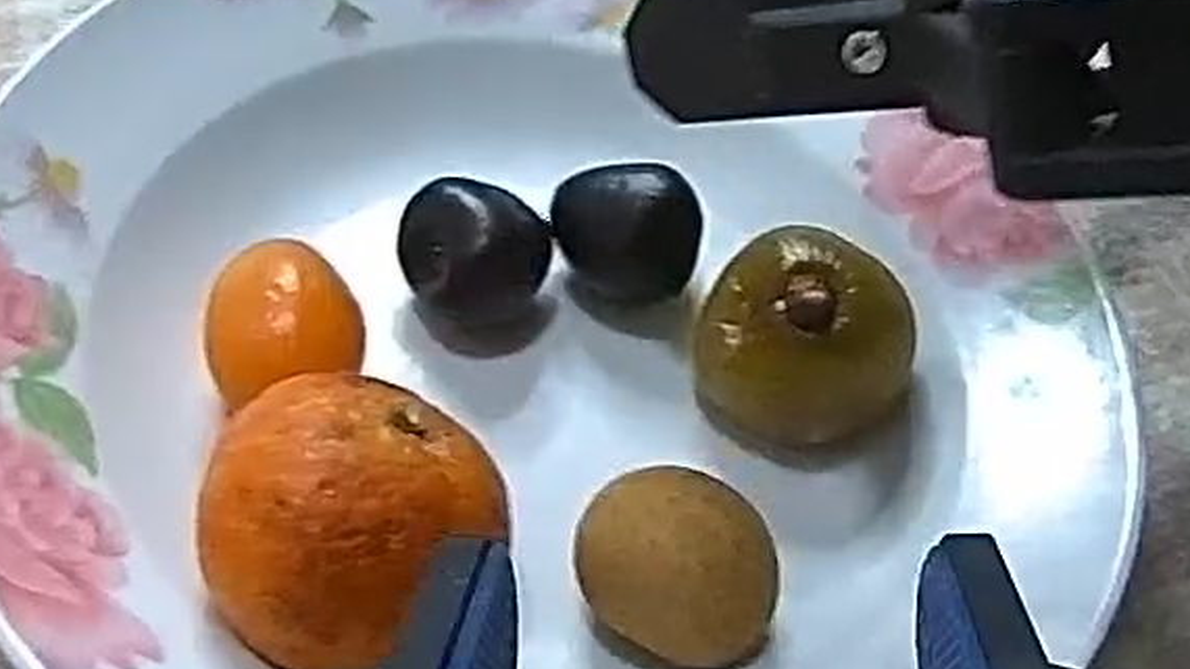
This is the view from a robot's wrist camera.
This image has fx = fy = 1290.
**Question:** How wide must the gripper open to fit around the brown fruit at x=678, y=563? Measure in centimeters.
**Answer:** Approximately 3 cm.

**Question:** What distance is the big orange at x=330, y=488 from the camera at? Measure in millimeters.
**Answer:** Approximately 136 mm.

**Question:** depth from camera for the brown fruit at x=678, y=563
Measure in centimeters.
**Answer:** Approximately 16 cm.

